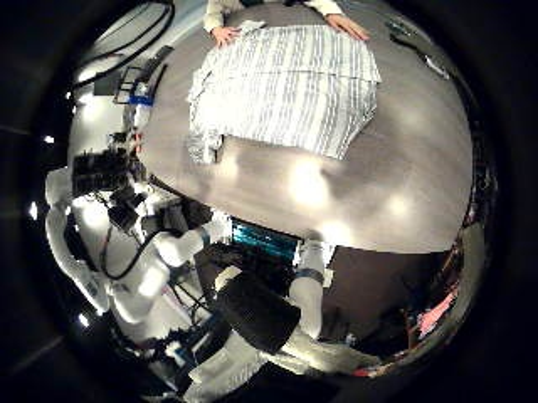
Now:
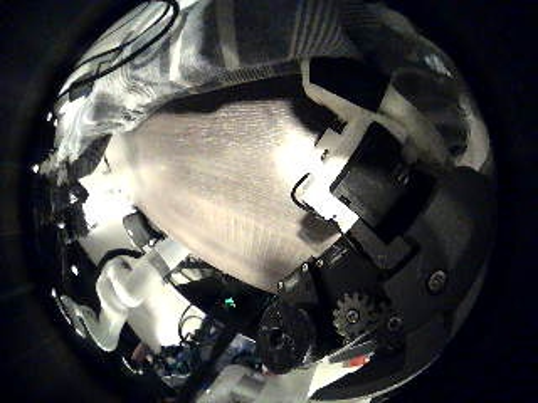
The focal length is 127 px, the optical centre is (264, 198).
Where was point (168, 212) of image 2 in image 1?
[235, 191]
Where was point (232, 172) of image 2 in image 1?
[281, 169]
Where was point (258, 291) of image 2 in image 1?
[273, 261]
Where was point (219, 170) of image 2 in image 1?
[276, 169]
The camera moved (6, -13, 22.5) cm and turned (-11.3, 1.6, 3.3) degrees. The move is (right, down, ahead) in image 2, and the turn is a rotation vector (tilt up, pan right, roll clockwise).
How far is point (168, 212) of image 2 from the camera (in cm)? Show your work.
Match in image 1: (235, 191)
Lens distortion: too large to triangulate
Estimated depth: about 20.3 cm
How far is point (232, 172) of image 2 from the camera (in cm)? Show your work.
Match in image 1: (281, 169)
Lens distortion: small
Corrected for the turn = (281, 169) rotated by (11.3, -1.6, -3.3) degrees = (276, 140)
Disparity in x = 276 - 232 = 44 px
Pixels from centre = 276 - 264 = 12 px
Depth = (focal length * move right - pixels from centre * move ahead) / disparity = (127 * 6 - 12 * 22.5) / 44 = (762 - 270) / 44 = 492 / 44 = 11.2 cm
